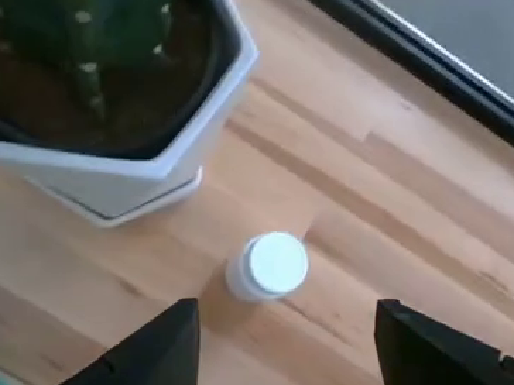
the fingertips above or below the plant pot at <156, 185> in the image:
Below.
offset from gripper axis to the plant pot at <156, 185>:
Left 53 millimetres; up 6 millimetres.
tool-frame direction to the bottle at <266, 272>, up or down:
Down.
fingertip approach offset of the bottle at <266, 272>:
143 millimetres.
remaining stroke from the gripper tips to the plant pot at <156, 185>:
102 millimetres.
